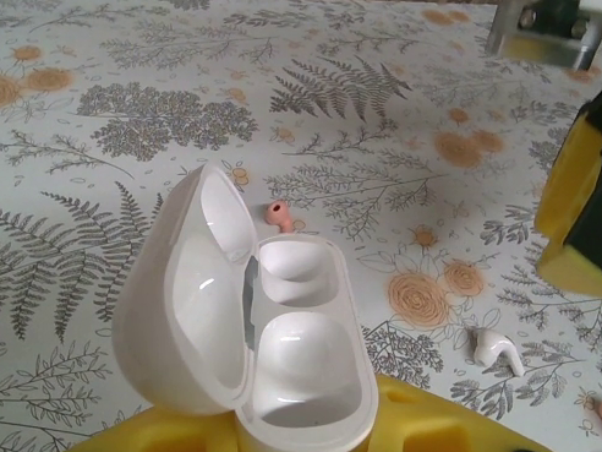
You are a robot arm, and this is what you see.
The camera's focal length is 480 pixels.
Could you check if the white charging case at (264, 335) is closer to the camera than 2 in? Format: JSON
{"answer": false}

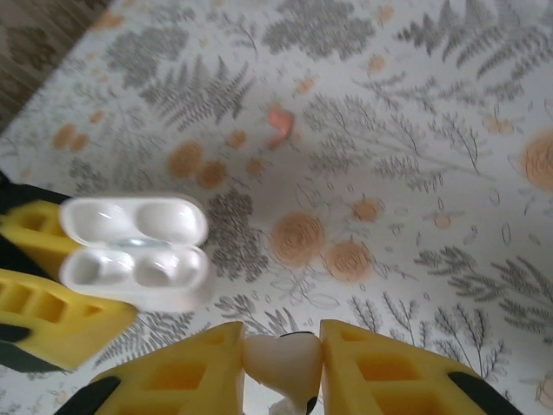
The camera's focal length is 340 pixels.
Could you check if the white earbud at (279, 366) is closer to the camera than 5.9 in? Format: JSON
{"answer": true}

